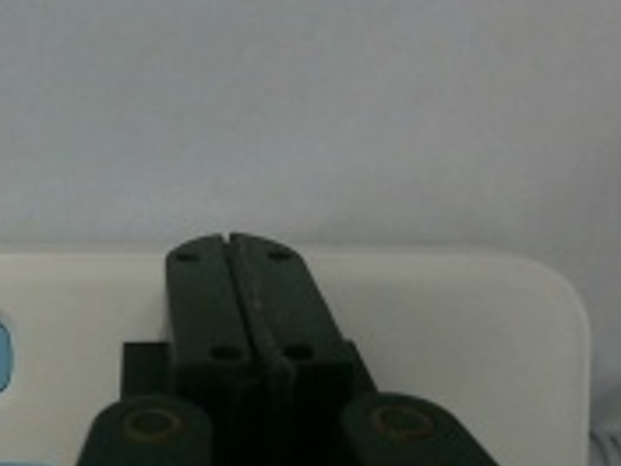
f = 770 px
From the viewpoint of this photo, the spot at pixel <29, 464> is 10.8 centimeters away.
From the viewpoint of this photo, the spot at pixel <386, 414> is 7.5 centimeters away.
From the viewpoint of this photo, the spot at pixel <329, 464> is 7.5 centimeters away.
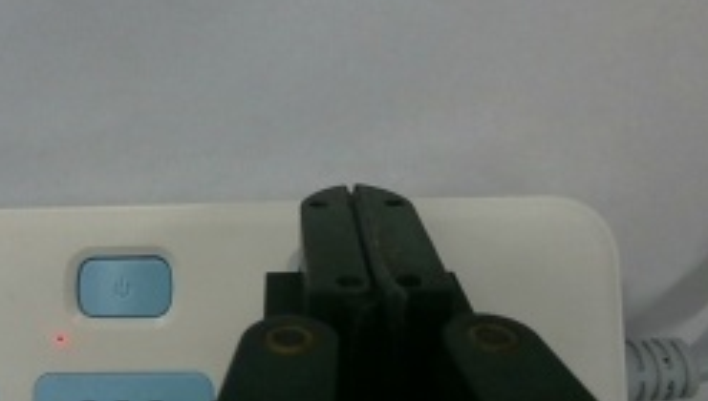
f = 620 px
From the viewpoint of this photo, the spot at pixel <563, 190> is 14.8 centimeters away.
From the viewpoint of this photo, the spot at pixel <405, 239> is 8.8 centimeters away.
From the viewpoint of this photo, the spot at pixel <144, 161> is 14.5 centimeters away.
